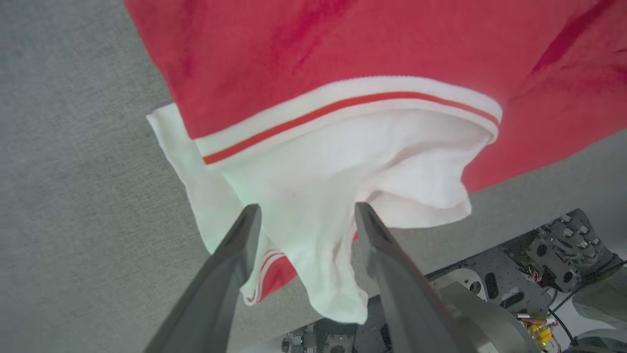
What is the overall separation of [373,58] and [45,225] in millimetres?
245

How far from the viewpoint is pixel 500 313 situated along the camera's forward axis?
0.327 metres

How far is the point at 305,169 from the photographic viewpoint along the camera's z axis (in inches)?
5.65

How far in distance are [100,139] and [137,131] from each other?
2.6 cm

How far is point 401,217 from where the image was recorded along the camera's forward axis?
158 millimetres

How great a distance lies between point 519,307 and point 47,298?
659mm

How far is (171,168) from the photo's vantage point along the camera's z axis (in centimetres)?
15.5

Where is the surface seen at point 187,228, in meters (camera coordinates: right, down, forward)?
(-0.084, 0.040, 0.163)

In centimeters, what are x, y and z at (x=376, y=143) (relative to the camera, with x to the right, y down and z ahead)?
(3.9, -1.6, 14.6)

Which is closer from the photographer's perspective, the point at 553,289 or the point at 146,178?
the point at 146,178

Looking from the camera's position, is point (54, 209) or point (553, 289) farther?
point (553, 289)

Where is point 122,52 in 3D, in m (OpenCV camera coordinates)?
(-0.117, -0.073, 0.145)

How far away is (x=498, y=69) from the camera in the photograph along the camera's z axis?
0.488 feet

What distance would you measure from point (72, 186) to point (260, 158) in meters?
0.132

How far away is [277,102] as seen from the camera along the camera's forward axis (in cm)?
13.7

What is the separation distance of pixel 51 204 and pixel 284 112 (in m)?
0.173

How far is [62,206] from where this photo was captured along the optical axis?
6.18 inches

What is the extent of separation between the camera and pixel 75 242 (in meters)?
0.161

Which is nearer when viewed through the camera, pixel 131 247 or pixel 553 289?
pixel 131 247

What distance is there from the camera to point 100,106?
148 millimetres

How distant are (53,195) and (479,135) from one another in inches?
11.28
